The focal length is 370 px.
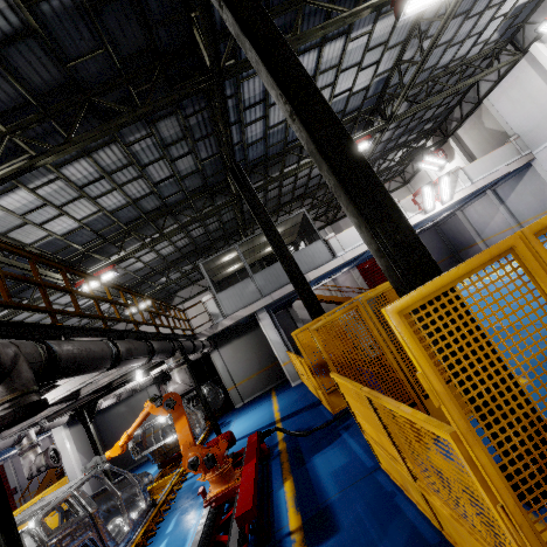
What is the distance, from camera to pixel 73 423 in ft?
61.3

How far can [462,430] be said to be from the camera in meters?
2.15

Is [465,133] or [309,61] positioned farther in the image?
[465,133]

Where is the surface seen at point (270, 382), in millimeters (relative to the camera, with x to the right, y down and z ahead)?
(-202, 5934, 21370)

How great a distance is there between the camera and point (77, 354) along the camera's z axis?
16.1 ft

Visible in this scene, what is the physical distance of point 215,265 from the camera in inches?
797

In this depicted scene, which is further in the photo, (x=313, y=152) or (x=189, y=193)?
(x=189, y=193)

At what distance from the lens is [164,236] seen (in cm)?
1533

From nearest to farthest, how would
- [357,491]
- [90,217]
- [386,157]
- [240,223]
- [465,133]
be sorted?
[357,491] < [90,217] < [240,223] < [465,133] < [386,157]

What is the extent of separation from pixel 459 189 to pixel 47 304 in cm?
1946

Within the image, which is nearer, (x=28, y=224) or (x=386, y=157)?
(x=28, y=224)

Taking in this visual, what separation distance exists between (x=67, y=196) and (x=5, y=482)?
27102mm

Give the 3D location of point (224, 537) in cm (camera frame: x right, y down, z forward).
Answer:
(-75, 396, 604)

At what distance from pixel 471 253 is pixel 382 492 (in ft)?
92.9

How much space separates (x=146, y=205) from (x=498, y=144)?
20.0m

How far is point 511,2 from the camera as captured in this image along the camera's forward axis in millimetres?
14353

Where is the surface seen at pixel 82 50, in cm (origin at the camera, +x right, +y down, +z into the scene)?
(-389, -454, 709)

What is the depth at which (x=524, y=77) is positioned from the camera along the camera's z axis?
17850 mm

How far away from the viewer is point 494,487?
2112 millimetres

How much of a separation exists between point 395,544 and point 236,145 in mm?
12376

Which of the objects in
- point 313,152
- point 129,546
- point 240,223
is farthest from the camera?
point 240,223

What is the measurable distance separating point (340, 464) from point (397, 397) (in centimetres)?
164

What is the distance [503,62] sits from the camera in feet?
56.1
